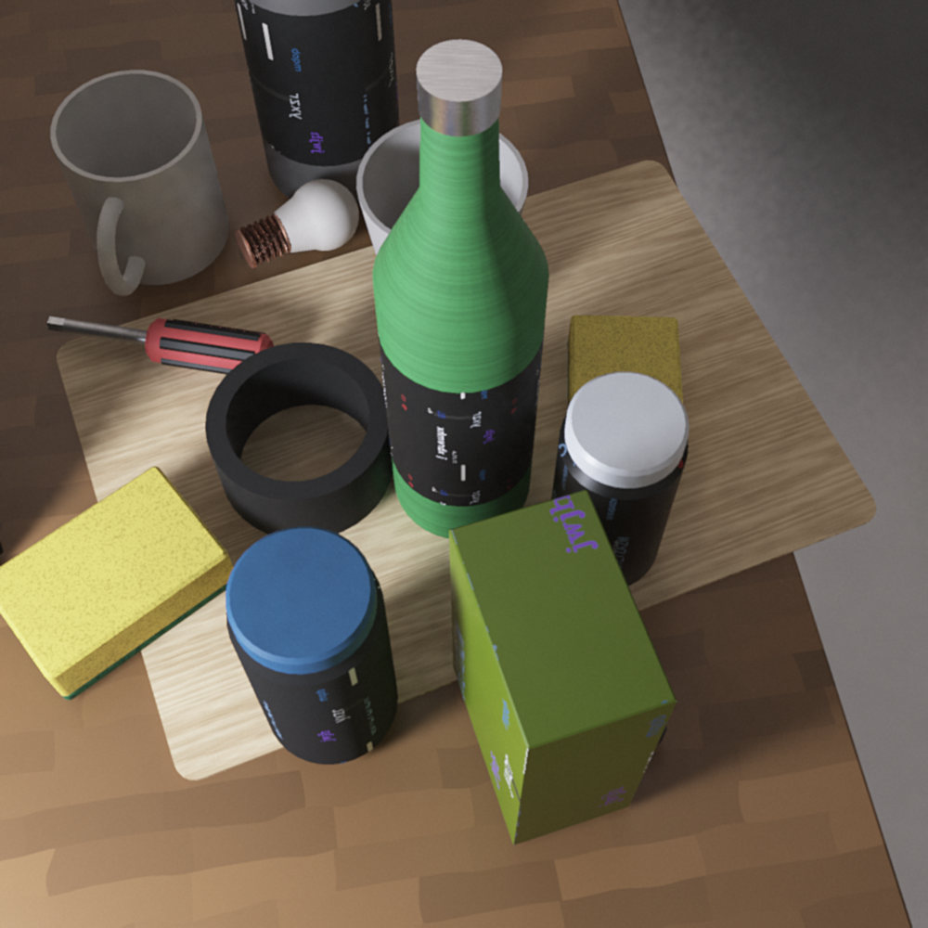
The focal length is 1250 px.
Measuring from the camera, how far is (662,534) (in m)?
0.63

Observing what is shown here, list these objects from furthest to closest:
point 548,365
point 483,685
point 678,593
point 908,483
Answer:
1. point 908,483
2. point 548,365
3. point 678,593
4. point 483,685

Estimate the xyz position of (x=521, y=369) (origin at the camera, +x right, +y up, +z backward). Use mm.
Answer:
(25, 42, -555)

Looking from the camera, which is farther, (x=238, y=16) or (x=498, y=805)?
(x=238, y=16)

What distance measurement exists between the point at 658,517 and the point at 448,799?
17.3 cm

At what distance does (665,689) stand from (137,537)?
0.992 feet

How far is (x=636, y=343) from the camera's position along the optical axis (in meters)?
0.71

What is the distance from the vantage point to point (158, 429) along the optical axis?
2.352ft

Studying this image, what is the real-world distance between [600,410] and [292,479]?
0.683 ft

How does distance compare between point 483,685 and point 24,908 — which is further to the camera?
point 24,908

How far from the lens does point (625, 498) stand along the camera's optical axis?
570 millimetres

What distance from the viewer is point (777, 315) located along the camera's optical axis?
1.55 m

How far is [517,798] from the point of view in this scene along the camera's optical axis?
0.53 meters

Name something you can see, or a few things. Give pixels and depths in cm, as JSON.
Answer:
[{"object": "sponge", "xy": [111, 582], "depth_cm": 63.2}, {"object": "jar", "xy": [625, 460], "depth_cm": 55.7}]

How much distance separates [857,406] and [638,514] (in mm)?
988

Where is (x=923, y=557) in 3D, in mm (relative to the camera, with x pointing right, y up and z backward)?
(512, -104, -1395)

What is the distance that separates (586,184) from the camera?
80.5 cm

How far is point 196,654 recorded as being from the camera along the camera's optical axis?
2.135ft
